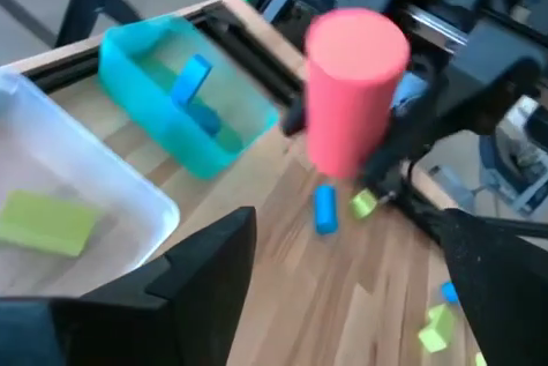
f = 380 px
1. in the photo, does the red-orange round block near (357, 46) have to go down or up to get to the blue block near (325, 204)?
down
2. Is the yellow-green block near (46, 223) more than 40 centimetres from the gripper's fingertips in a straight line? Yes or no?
No
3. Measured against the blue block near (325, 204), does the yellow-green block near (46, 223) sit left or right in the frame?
left
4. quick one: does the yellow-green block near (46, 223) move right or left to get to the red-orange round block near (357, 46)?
right
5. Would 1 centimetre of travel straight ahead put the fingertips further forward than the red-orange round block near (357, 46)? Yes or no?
No
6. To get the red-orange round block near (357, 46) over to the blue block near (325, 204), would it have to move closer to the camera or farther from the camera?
farther
